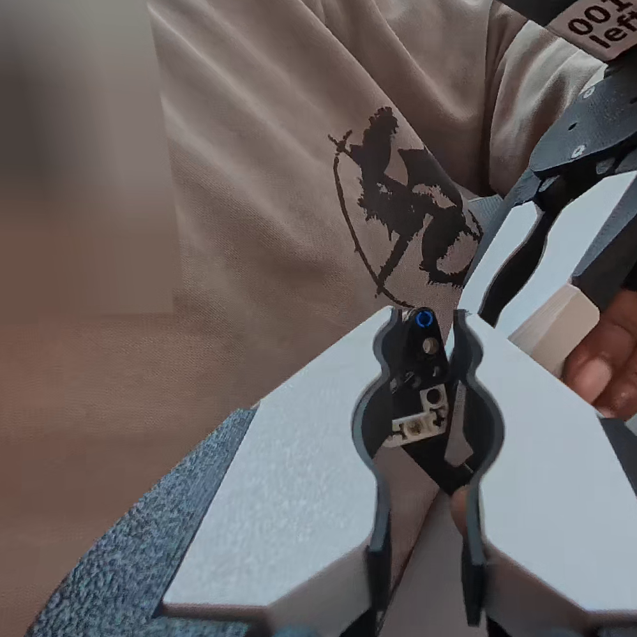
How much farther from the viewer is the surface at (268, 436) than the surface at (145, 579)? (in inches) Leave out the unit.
0.9
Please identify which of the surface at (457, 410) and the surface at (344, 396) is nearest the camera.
surface at (344, 396)
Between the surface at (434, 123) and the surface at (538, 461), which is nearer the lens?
surface at (538, 461)
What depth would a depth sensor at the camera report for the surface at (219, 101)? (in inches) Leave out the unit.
11.5
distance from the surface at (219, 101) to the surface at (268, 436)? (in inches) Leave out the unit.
9.6
